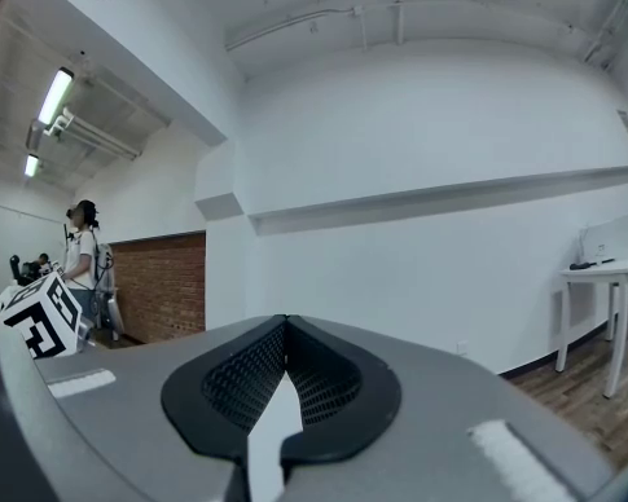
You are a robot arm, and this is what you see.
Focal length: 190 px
| pixel x=351, y=184 observed depth | 1.22 meters |
| more distant of pixel x=385, y=268 / pixel x=117, y=220 | Pixel x=117, y=220 |
| pixel x=237, y=259 distance from lens | 1.36 meters |
| less depth (pixel x=166, y=304 vs pixel x=279, y=57) | Pixel x=279, y=57 |
| pixel x=150, y=218 camera range | 1.76 meters |
